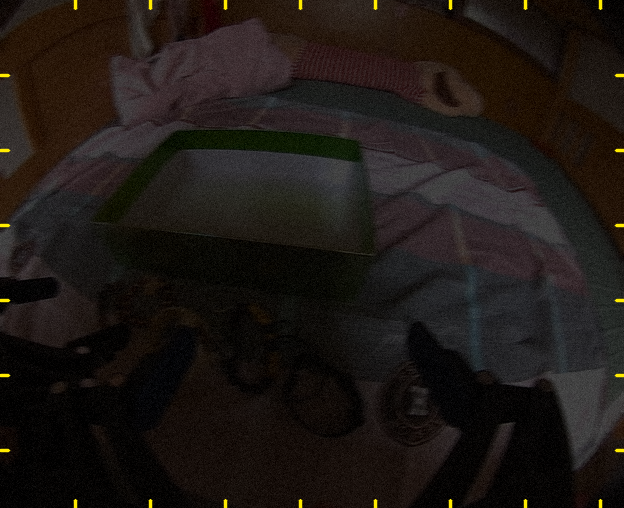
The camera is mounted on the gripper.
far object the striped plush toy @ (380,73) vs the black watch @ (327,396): the striped plush toy
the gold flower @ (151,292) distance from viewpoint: 211 mm
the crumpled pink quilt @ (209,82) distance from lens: 519 mm
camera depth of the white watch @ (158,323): 186 mm
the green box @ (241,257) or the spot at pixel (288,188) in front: the green box @ (241,257)
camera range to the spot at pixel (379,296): 242 mm
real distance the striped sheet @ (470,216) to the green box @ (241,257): 352 mm
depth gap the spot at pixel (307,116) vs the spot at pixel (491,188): 109 mm
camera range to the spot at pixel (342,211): 318 mm
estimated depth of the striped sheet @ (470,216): 345 mm
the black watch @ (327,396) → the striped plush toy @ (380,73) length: 1054 mm
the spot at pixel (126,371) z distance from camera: 163 mm
